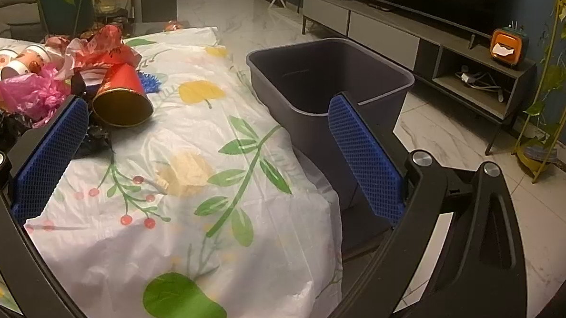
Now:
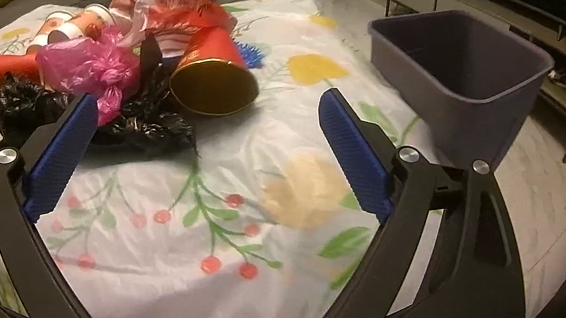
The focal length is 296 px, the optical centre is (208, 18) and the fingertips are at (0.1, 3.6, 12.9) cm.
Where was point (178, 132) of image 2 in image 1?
[99, 137]
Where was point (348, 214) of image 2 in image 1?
[212, 188]
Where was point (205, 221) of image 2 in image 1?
[120, 193]
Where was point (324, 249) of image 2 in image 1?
[197, 210]
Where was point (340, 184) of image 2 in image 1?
[207, 169]
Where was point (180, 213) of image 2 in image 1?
[104, 189]
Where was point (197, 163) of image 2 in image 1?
[113, 158]
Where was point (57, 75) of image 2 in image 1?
[14, 102]
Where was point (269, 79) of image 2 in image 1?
[163, 101]
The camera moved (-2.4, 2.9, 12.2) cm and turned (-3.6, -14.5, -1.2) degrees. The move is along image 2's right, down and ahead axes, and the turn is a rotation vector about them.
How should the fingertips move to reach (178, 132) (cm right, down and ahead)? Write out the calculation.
Same point in image 1: (99, 137)
Lens distortion: too large to triangulate
Depth by eye ≈ 21.8 cm
Right of the camera ≈ -2.3 cm
Down from the camera ≈ 9.0 cm
From the fingertips = (right, down, depth) - fingertips = (-2.3, 9.0, 21.8) - (0.1, 3.6, 12.9) = (-2.4, 5.4, 8.9) cm
Would the fingertips close on that exact spot? no
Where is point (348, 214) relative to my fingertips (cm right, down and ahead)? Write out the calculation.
Same point in image 1: (212, 188)
Lens distortion: too large to triangulate
Depth by eye ≈ 14.9 cm
Right of the camera ≈ 9.4 cm
Down from the camera ≈ 13.2 cm
From the fingertips = (right, down, depth) - fingertips = (9.4, 13.2, 14.9) - (0.1, 3.6, 12.9) = (9.3, 9.6, 2.0) cm
Would the fingertips close on that exact spot? no
